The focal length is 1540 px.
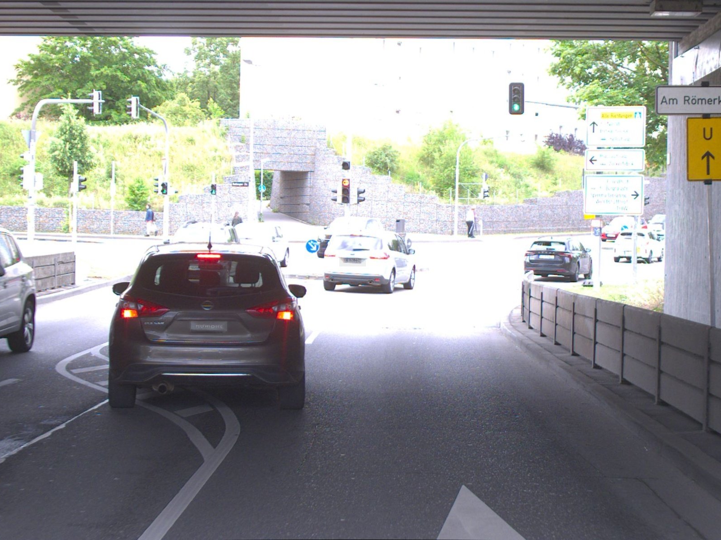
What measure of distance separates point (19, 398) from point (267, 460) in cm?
469

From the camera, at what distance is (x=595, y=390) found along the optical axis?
52.6 ft

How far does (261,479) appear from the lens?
1011 cm

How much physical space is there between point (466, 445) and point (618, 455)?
1.21m

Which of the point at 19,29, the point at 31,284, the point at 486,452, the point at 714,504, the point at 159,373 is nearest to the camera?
the point at 714,504

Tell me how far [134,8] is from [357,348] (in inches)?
237

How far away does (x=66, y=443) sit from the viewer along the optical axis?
11766mm

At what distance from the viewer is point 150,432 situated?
40.7 ft

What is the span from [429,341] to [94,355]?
22.3 ft

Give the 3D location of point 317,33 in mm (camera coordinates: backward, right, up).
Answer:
(-25207, -702, 3846)

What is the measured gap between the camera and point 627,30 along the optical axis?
24.3 metres

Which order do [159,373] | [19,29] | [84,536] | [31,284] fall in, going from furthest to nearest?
1. [19,29]
2. [31,284]
3. [159,373]
4. [84,536]

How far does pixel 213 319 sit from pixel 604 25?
42.3 ft

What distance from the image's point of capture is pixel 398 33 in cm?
2507

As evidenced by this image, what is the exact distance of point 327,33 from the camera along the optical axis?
82.7 ft

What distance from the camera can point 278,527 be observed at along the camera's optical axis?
8.39 m

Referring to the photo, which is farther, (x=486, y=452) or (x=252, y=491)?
(x=486, y=452)

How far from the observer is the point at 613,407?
48.0 ft

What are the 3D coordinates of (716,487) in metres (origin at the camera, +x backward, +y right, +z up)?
(-9.81, 2.25, -1.37)

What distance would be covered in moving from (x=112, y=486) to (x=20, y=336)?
9692mm

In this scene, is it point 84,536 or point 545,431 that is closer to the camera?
point 84,536

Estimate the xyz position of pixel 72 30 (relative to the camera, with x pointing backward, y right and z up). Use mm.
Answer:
(-25203, -4717, 3901)
